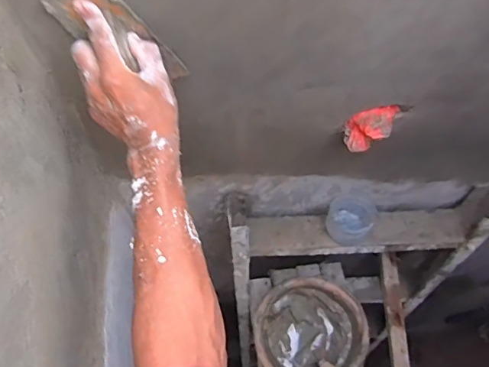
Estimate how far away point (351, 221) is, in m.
0.94
